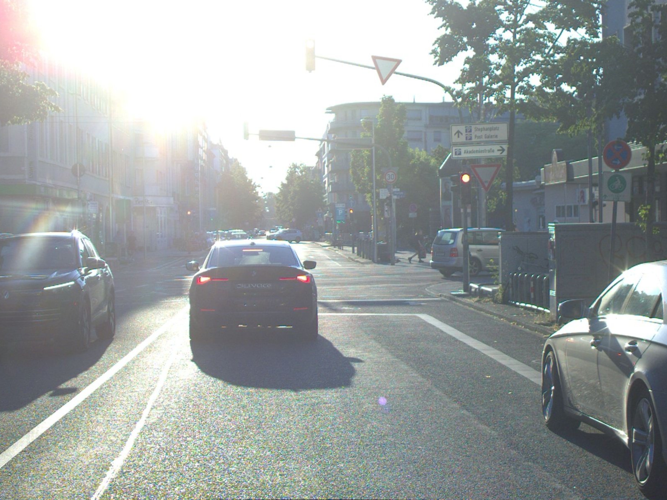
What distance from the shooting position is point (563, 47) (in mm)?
31770

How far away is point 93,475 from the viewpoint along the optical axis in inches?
349

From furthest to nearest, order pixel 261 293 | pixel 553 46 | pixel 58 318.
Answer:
pixel 553 46
pixel 261 293
pixel 58 318

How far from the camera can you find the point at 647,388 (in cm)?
865

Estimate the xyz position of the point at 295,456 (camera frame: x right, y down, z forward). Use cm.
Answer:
(-26, 140, 974)

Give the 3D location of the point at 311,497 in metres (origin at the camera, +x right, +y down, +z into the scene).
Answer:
(-0.13, 1.42, 8.22)

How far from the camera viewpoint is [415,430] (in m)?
11.3

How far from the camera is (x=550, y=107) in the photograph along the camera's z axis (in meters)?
31.0

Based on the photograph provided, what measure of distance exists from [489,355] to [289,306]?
3.09 meters

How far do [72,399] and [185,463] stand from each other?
4.20 meters

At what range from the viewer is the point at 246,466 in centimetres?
929

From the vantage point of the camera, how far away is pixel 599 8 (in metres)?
30.7

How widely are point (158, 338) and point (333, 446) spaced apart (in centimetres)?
1138

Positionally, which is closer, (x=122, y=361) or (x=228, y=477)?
(x=228, y=477)

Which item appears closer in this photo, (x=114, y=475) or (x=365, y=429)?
(x=114, y=475)

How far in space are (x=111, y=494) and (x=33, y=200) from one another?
50.6 m

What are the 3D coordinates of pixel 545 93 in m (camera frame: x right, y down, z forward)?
(4.60, -3.38, 31.03)

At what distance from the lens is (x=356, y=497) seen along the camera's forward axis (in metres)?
8.30

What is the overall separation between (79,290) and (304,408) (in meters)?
6.90

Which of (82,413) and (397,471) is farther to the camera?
(82,413)

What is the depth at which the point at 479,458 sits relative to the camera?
32.1 feet

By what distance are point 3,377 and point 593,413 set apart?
791 centimetres

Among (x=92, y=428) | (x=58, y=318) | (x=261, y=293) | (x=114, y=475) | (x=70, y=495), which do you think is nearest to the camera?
(x=70, y=495)
